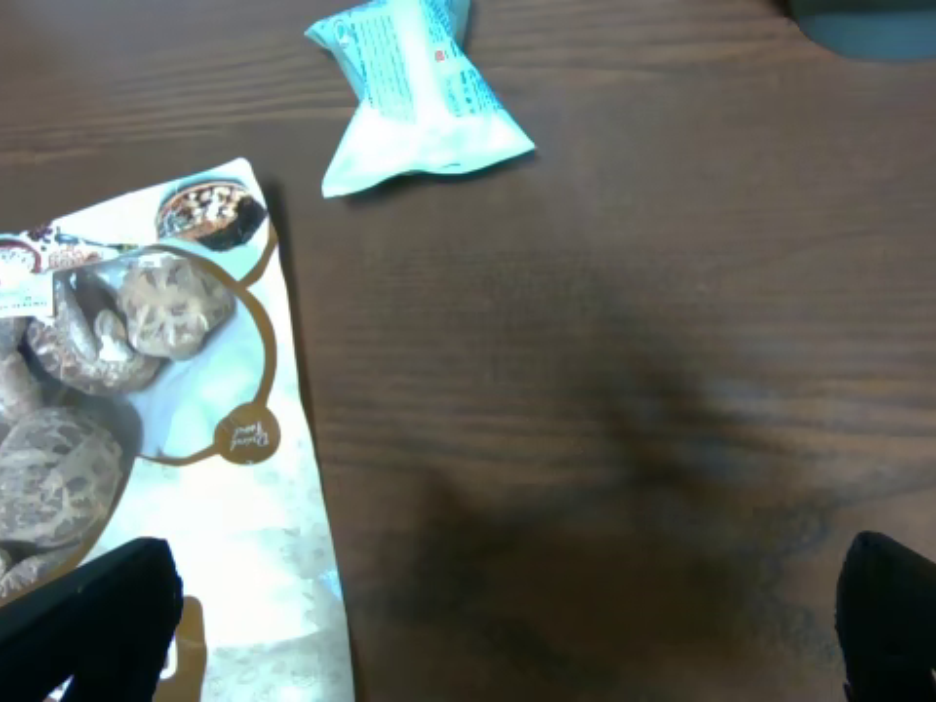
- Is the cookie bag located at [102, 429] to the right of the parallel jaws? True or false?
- False
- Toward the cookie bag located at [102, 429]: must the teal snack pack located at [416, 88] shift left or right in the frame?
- Left
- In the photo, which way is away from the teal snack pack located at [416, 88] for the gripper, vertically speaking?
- Down
